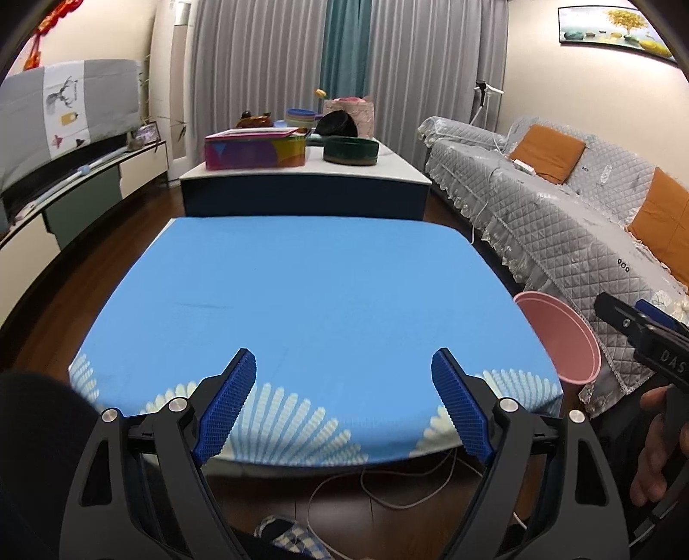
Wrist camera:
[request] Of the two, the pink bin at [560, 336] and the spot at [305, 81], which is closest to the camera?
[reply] The pink bin at [560, 336] is the nearer one.
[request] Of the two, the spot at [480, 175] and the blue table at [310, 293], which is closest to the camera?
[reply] The blue table at [310, 293] is the nearer one.
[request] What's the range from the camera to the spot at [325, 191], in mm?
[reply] The camera is 553mm from the spot at [325, 191].
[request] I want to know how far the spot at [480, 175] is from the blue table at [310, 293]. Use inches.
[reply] roughly 45.8in
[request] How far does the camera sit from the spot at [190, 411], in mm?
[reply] It's about 66mm away.
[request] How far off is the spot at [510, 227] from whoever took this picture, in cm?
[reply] That's 91.8cm.
